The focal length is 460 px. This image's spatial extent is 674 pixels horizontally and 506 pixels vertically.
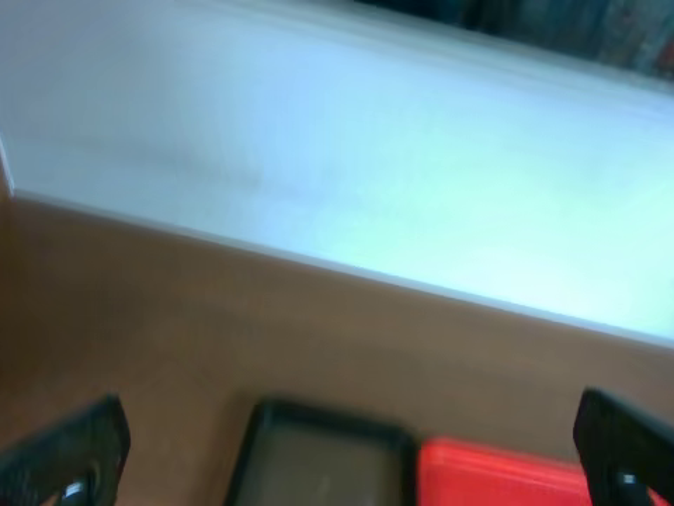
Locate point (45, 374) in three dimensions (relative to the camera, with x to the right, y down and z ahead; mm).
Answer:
(-336, 140, 535)

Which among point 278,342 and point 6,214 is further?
point 6,214

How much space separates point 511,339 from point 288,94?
1.695 ft

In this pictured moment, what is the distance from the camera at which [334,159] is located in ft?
2.265

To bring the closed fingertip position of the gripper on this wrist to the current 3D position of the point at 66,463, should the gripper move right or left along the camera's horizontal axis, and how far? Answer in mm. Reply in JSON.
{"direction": "left", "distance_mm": 48}

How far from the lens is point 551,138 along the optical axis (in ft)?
2.037

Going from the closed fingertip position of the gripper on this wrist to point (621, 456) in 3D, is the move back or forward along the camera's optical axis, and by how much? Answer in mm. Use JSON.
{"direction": "back", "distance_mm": 18}

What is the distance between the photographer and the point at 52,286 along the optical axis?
25.45 inches

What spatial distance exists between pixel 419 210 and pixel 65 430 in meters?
0.670

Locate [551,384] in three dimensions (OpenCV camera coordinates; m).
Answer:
(0.323, 0.198, 0.671)

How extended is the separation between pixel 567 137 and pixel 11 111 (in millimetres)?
839

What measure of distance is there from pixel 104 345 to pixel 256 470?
0.838 ft

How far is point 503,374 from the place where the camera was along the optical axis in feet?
2.204

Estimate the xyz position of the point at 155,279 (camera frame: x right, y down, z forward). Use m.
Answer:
(-0.272, 0.039, 0.694)

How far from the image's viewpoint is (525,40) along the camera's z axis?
0.650 meters

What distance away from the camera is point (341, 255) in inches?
31.04

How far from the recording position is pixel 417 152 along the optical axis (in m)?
0.664

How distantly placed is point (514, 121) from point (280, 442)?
51.1 centimetres

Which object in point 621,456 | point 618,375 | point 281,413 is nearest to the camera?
point 621,456

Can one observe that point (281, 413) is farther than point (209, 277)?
No

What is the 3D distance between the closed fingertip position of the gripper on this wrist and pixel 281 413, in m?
0.459

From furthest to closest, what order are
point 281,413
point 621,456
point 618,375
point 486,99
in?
point 618,375, point 486,99, point 281,413, point 621,456

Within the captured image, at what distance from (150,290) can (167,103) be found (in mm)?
276

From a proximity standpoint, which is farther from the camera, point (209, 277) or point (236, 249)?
point (236, 249)

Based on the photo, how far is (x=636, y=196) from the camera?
25.44 inches

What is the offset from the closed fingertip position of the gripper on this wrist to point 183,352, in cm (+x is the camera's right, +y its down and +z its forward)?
(-20.1, 9.4, 50.1)

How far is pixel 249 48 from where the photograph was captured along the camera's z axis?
0.618 meters
